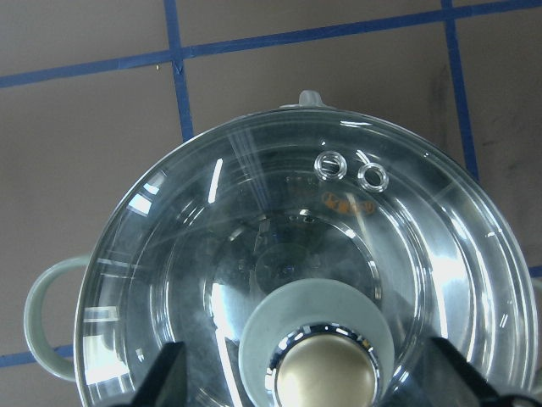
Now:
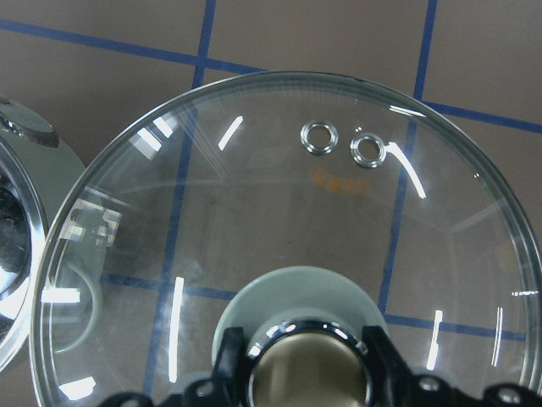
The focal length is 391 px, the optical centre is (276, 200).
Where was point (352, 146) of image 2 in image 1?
out of view
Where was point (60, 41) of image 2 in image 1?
[290, 44]
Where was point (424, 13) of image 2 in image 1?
out of view
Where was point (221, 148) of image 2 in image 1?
out of view
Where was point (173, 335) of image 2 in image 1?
out of view
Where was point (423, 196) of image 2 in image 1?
out of view
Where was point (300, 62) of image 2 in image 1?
out of view
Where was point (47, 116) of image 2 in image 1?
hidden
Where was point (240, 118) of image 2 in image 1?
out of view
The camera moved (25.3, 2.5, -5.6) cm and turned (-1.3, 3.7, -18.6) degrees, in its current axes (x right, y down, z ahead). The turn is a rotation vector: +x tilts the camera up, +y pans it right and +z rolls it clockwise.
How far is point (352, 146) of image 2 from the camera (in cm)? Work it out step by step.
Match in image 1: out of view, so can't triangulate
Estimated depth ≈ 20.1 cm
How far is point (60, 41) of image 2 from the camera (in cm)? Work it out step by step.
Match in image 1: (290, 44)
Lens distortion: small
With the camera's turn undone = (290, 44) rotated by (1.3, -3.7, 18.6) degrees = (316, 43)
Shift in x = 316 - 60 = 256 px
Pixels from centre = 316 - 276 = 40 px
Depth = (focal length · move right - pixels from centre · move ahead) / shift = (391 · 25.3 - 40 · (-5.6)) / 256 = (9892.3 - (-224)) / 256 = 10116.3 / 256 = 39.5 cm
